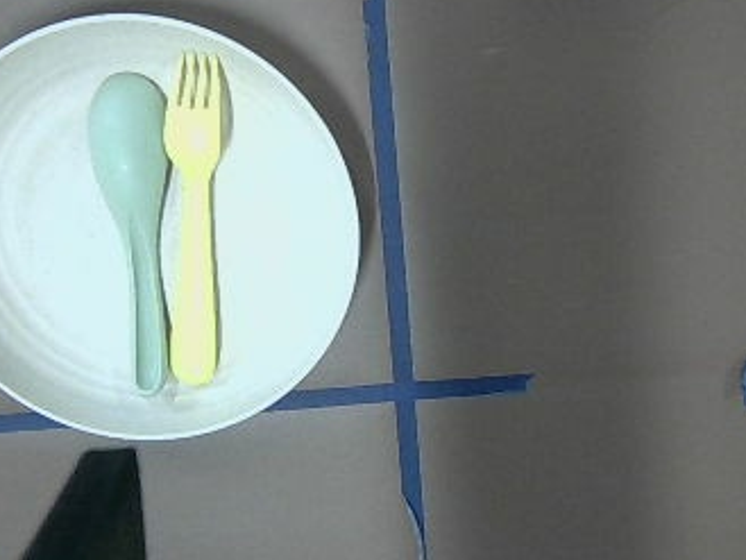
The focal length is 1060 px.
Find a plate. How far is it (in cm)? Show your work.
Location: (23, 259)
Endpoints: (137, 14), (137, 438)
Apparent size = 438 - 14 = 424 px
Actual size ~ 19.8 cm
Distance = focal length * actual size / apparent size = 1060 * 19.8 / 424 = 49.5 cm
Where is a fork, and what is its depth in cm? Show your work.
Location: (193, 105)
Endpoints: (192, 53), (192, 384)
Apparent size = 384 - 53 = 331 px
Actual size ~ 15.6 cm
Distance = focal length * actual size / apparent size = 1060 * 15.6 / 331 = 50.0 cm
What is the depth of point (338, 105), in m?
0.485
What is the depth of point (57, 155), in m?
0.492
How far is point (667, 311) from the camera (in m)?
0.510
